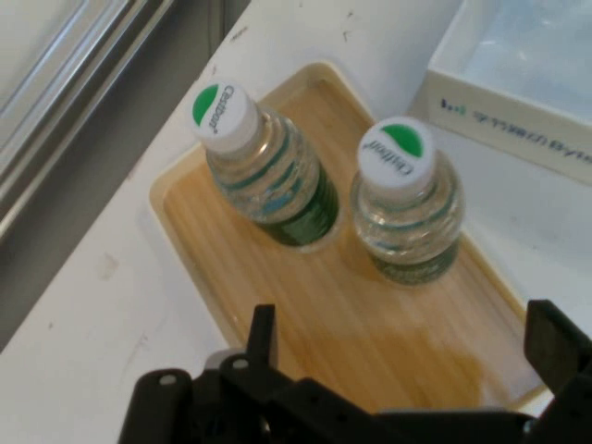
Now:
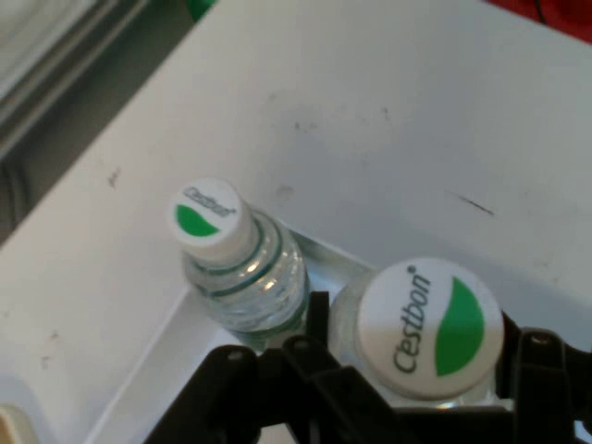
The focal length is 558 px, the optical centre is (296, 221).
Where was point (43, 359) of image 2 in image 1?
[343, 36]
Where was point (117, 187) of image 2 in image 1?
out of view
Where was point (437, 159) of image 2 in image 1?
out of view
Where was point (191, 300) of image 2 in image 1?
out of view
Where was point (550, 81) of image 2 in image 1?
out of view
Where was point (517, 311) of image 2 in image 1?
out of view
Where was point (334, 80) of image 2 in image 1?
out of view
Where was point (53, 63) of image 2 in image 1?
out of view
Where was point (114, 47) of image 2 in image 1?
out of view
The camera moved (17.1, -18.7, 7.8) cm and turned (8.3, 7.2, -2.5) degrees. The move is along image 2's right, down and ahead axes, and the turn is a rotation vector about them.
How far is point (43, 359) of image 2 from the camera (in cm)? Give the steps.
Same point in image 1: (343, 36)
Lens distortion: small
With the camera's turn undone = (343, 36) rotated by (-8.3, -7.2, 2.5) degrees = (278, 123)
Parallax in y = 123 - 359 = -236 px
Pixels from centre = 123 - 221 = -98 px
Depth = (focal length * move down - pixels from centre * move ahead) / parallax = (558 * (-18.7) - (-98) * 7.8) / (-236) = (-10434.6 - (-764.4)) / (-236) = -9670.2 / (-236) = 41.0 cm
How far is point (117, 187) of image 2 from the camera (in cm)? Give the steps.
Same point in image 1: out of view, so can't triangulate
Depth ~ 46.3 cm
